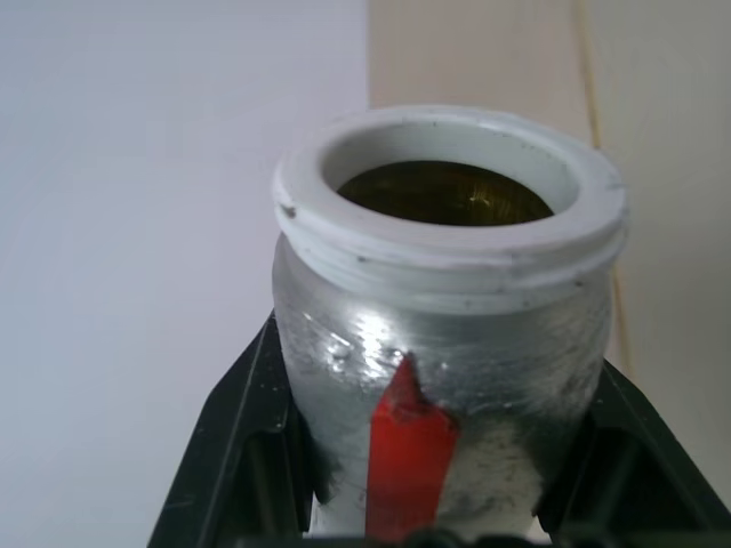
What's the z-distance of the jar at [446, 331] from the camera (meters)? about 0.052 meters
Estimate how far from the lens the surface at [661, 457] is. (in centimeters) about 5.8 centimeters
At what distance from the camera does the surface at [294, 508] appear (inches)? about 2.5 inches
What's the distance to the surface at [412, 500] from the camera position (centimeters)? about 6.0 centimeters
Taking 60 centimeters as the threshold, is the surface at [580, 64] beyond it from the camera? no
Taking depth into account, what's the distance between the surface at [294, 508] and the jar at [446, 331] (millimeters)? about 36 millimeters
